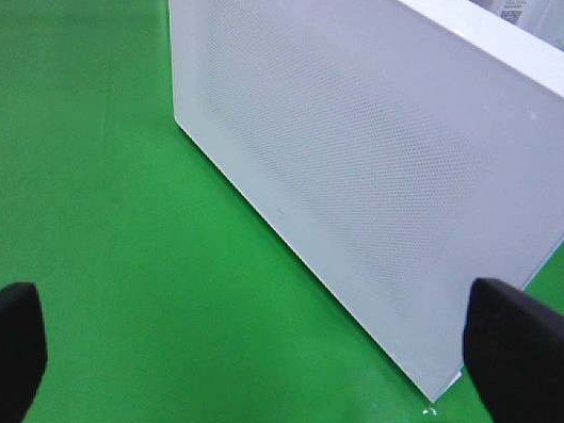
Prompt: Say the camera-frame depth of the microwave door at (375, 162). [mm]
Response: 289 millimetres.

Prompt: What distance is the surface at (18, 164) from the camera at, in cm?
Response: 49 centimetres.

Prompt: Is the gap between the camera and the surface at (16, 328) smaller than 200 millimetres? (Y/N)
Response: Y.

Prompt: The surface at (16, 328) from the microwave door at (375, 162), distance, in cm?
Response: 22 centimetres.

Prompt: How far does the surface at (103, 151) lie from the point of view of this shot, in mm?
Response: 509 millimetres.

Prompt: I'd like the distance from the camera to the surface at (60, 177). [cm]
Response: 48 centimetres.

